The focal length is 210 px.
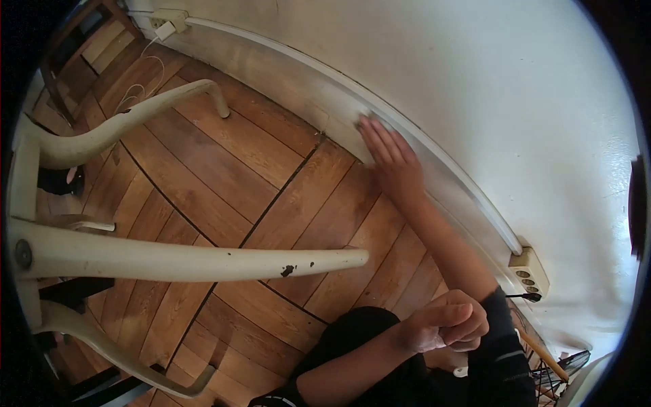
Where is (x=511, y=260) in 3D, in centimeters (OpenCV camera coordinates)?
(36.8, 10.5, 28.0)

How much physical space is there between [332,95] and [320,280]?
0.33 m

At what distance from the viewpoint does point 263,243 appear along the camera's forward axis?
0.38 m

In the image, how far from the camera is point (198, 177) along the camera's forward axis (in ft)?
1.22

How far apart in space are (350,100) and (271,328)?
437 millimetres

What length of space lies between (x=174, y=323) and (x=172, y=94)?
0.43 meters

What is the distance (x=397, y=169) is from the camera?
320mm

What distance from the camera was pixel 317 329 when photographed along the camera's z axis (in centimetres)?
36.5

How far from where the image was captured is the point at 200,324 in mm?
323

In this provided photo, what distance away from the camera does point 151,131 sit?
0.35 meters

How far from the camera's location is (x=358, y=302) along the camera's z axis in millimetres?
386

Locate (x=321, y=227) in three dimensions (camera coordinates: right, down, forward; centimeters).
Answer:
(-0.7, 3.8, 40.0)

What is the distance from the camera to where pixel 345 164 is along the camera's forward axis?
42.6 centimetres

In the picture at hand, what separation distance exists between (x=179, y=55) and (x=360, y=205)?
70.3cm

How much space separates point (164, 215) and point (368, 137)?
0.43 metres

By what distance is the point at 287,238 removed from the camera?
1.264 ft

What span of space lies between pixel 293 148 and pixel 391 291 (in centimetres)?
36.1

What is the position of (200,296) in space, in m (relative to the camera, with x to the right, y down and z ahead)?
(-0.251, 0.177, 0.336)
